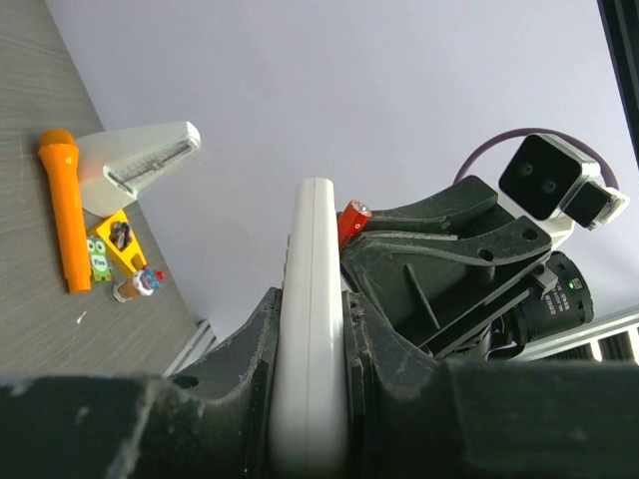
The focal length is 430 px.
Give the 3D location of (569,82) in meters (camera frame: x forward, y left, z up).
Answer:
(0.795, -0.469, 0.295)

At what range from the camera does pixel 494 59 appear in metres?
0.79

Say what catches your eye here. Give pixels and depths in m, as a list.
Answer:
- remote (314,248): 0.137 m

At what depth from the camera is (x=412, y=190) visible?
0.85m

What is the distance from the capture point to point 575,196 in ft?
0.80

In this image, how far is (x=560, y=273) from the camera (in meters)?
0.29

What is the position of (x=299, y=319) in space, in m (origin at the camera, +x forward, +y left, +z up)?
(0.108, 0.005, -0.020)

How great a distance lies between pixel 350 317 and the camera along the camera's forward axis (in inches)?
4.50

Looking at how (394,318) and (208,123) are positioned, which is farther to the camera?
(208,123)

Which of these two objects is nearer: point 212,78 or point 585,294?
point 585,294

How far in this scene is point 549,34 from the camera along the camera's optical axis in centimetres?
77.9

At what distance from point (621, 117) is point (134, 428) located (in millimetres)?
998

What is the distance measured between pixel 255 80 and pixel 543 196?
0.68 metres

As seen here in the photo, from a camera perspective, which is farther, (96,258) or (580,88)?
(580,88)

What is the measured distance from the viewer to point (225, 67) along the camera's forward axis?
816 millimetres

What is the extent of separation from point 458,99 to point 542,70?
162mm

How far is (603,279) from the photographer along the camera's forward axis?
86.5 cm

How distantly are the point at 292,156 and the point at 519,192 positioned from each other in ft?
2.04
